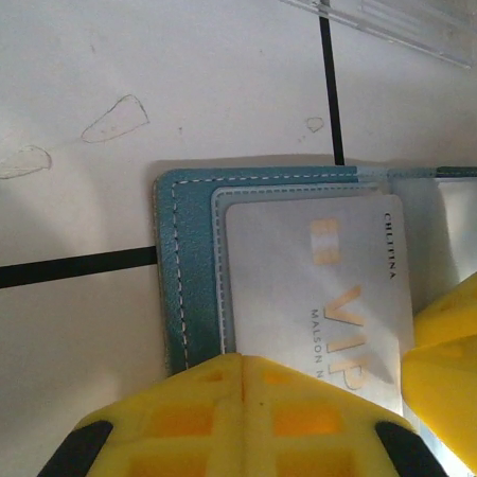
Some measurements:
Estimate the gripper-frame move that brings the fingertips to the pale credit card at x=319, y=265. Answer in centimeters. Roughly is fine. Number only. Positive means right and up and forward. [2, 2, 2]
